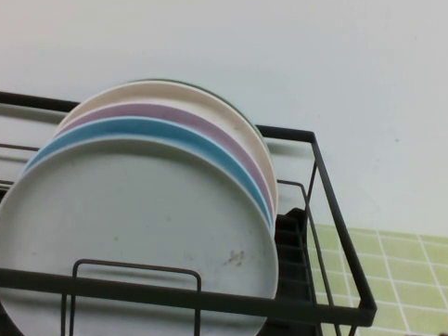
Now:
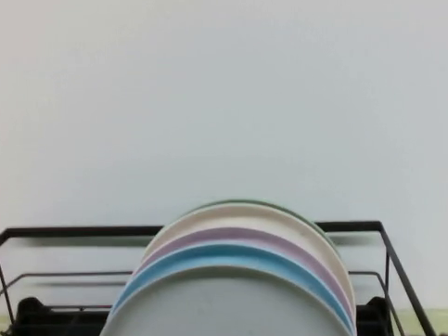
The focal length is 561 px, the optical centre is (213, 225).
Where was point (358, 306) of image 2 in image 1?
[278, 215]
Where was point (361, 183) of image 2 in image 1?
[301, 89]
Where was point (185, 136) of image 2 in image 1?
[124, 5]
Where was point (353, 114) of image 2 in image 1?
[306, 12]
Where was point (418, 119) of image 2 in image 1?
[370, 29]
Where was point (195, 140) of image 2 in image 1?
[133, 11]
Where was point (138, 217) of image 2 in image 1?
[61, 90]
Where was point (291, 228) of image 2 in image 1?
[225, 118]
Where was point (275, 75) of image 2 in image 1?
out of view
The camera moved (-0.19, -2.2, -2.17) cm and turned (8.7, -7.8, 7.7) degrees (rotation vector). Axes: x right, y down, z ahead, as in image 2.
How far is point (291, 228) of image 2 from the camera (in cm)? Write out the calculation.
Same point in image 1: (225, 118)
Lens distortion: small
With the camera's turn undone = (225, 118) rotated by (-8.7, 7.8, -7.7) degrees = (292, 198)
Disparity in y = 198 - 228 = -30 px
Pixels from centre = 198 - 225 = -27 px
Depth = (focal length × move down - pixels from centre × move ahead) / disparity = (561 × (-2.2) - (-27) × (-2.17)) / (-30) = (-1234.2 - 58.59) / (-30) = -1292.79 / (-30) = 43.1 cm
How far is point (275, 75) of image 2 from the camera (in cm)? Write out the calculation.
Same point in image 1: out of view, so can't triangulate
Depth by eye ≈ 54.1 cm
